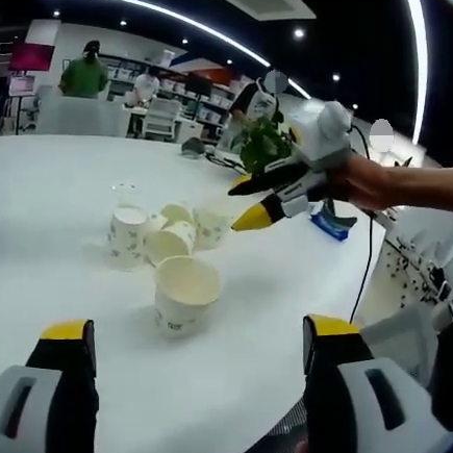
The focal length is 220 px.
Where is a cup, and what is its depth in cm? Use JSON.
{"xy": [187, 281], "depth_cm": 25.0}
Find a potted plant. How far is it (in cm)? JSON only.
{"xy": [265, 145], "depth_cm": 77.8}
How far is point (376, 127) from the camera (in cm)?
355.9
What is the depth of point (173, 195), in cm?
63.3
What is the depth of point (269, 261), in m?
0.479
